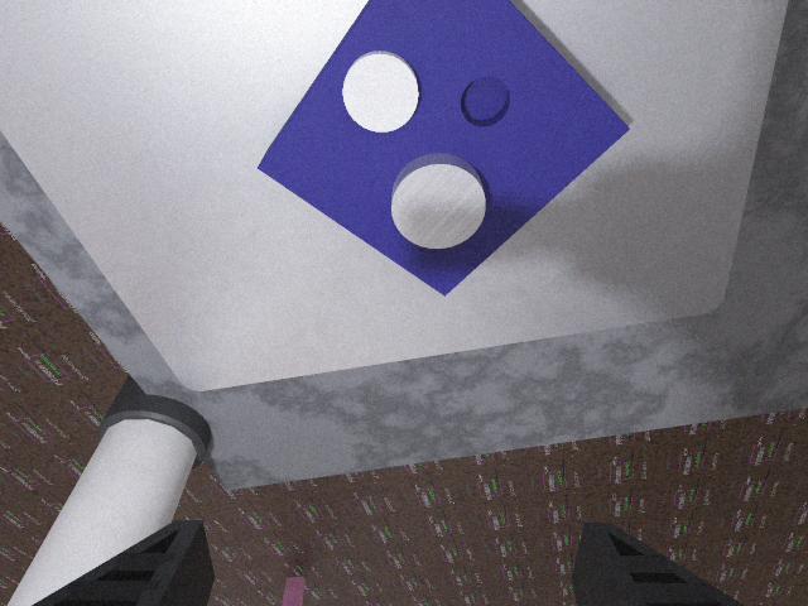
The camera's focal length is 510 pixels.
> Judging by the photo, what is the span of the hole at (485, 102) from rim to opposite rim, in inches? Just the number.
1
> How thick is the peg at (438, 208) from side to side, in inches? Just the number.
2
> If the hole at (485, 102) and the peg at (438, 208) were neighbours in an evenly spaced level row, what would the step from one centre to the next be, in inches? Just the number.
2
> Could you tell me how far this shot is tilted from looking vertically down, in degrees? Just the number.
38
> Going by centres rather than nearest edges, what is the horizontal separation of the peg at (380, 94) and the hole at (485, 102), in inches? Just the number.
2
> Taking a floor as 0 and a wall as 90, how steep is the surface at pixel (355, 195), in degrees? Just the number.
0
